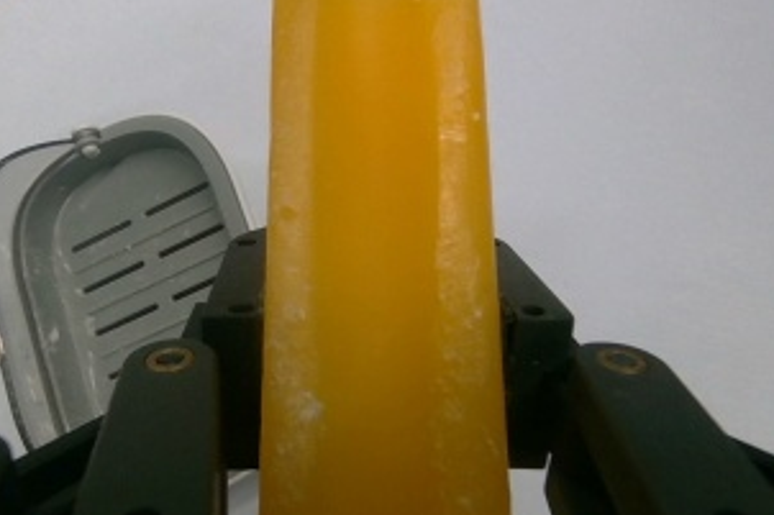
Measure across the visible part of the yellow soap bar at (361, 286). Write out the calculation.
Real span ≈ 3.1 cm
Opposite edges: (267, 286), (495, 286)
Apparent span = 495 − 267 = 228 px
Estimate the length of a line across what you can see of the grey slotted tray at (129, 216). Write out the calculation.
Real span ≈ 9.0 cm
Opposite edges: (4, 362), (212, 147)
Apparent span = √((212 − 4)² + (362 − 147)²) = 299 px
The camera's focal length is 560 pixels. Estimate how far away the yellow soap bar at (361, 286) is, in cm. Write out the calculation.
Distance from the camera = focal length × real span / apparent span = 560 × 3.1 / 228 = 7.6 cm
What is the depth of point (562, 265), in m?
0.233
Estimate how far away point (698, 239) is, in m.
0.236
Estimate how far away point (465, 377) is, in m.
0.072
